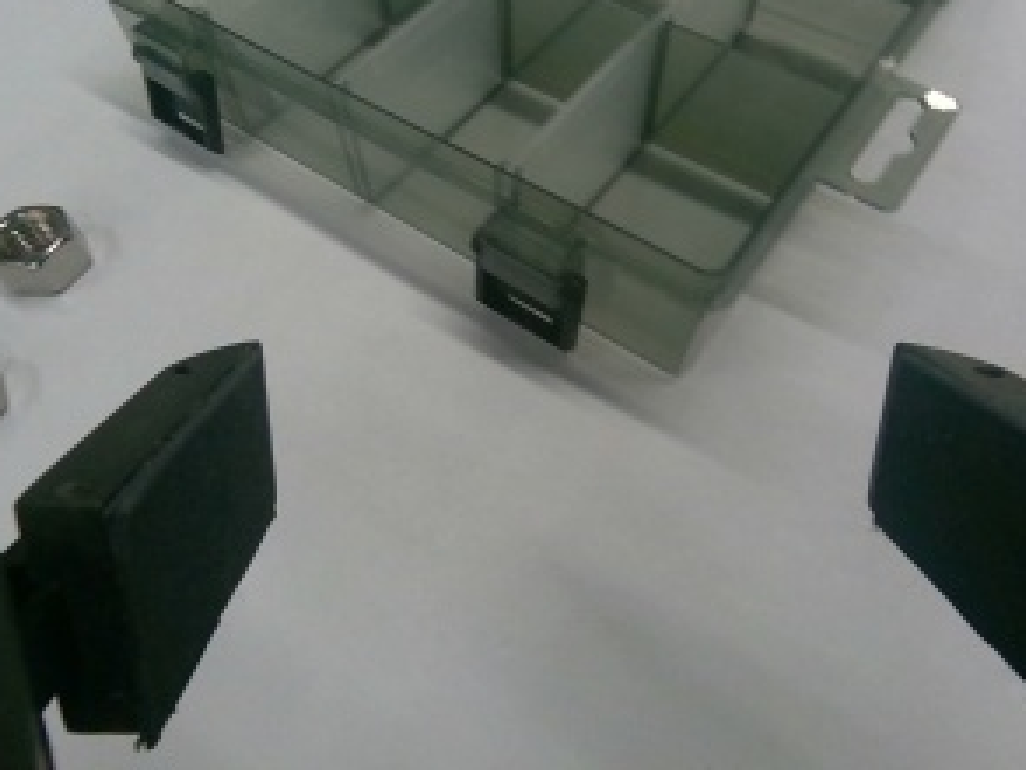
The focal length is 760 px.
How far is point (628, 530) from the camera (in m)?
0.159
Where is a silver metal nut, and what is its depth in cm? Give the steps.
Pixel: (40, 257)
Edge pixels: (0, 281), (73, 220)
Size in pixels = √((73 − 0)² + (281 − 220)²) = 95 px
Actual size ≈ 2.3 cm
Distance from the camera = focal length × actual size ÷ size in pixels = 760 × 2.3 ÷ 95 = 18.4 cm
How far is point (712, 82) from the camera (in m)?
0.192
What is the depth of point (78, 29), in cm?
25.5
